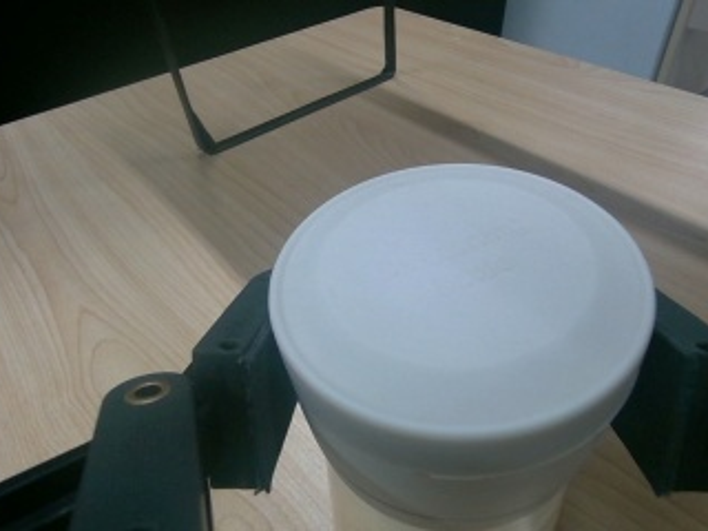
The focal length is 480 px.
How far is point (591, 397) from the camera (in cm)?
6.9
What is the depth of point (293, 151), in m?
0.51
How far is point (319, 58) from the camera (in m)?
0.71
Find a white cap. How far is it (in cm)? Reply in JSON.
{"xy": [463, 293], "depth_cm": 8.2}
